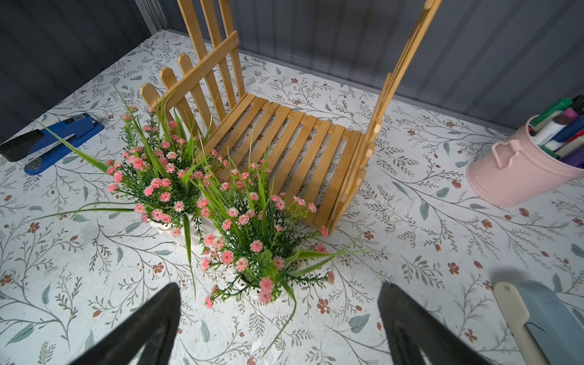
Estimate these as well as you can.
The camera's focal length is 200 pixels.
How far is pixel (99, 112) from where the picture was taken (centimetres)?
48.8
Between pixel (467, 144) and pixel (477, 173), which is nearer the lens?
pixel (477, 173)
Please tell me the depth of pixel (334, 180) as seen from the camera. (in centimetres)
37.1
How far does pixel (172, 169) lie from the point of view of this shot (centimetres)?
22.4
